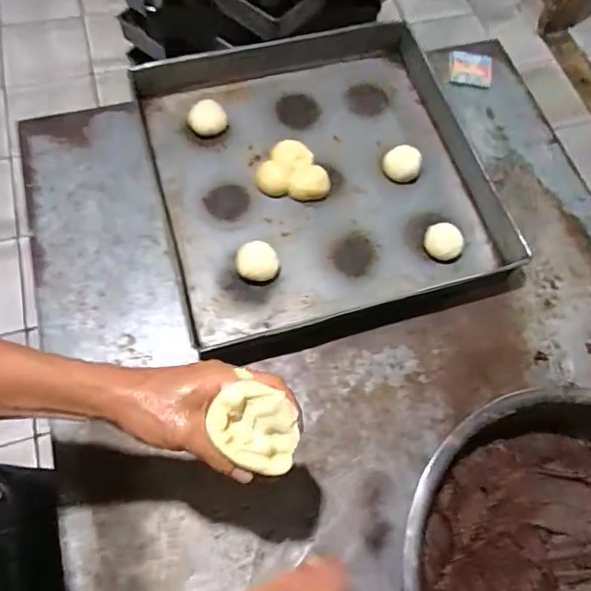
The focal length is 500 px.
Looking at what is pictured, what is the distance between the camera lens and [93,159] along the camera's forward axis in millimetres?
745

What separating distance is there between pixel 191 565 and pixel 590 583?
1.291ft

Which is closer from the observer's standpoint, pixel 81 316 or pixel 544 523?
pixel 544 523

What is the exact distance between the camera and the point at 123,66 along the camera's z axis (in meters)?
1.811

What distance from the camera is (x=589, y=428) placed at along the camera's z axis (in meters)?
0.573

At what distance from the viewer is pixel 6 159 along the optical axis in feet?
5.426

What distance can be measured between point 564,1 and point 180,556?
220.0 centimetres

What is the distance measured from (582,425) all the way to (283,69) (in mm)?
684

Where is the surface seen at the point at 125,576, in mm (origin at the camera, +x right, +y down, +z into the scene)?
(-184, 304, 539)

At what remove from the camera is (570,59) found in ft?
6.513

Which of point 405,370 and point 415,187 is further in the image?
point 415,187

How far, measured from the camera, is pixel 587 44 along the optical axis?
193.0 centimetres

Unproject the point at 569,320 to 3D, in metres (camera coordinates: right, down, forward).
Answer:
(0.376, 0.034, 0.693)

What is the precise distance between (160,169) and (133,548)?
0.507 metres

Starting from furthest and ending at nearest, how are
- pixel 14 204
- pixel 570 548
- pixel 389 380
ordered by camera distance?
pixel 14 204 → pixel 389 380 → pixel 570 548

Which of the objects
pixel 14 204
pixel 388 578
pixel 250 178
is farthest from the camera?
pixel 14 204

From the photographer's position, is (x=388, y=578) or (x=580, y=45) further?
(x=580, y=45)

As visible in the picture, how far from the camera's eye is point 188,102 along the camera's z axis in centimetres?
78.3

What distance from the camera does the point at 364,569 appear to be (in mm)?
559

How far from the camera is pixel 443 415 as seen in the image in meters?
0.630

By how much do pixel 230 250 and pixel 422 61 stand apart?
17.98 inches

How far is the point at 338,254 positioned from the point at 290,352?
0.522ft

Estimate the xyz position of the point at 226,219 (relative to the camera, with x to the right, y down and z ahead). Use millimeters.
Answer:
(-100, -111, 719)
